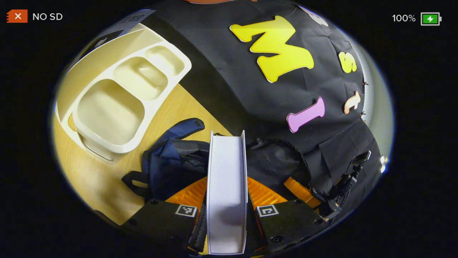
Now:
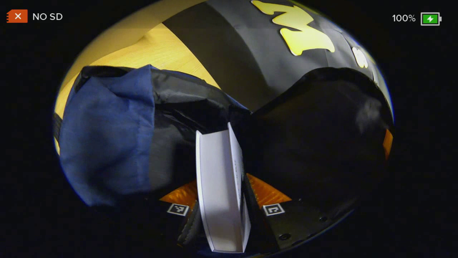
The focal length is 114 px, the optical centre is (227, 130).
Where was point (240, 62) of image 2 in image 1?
[224, 97]
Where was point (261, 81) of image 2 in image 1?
[243, 110]
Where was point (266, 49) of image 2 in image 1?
[244, 84]
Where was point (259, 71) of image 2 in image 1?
[241, 102]
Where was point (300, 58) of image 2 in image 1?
[276, 84]
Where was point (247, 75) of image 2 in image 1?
[231, 107]
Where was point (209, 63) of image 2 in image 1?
[201, 100]
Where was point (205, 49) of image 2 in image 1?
[196, 91]
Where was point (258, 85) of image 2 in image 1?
[241, 113]
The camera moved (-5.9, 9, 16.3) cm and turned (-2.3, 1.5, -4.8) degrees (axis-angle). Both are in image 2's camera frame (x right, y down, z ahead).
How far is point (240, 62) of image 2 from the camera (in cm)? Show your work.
In image 1: (224, 97)
Lens distortion: too large to triangulate
Depth: about 36.1 cm
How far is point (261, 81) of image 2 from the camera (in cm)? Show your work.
In image 1: (243, 110)
Lens distortion: too large to triangulate
Depth: about 40.8 cm
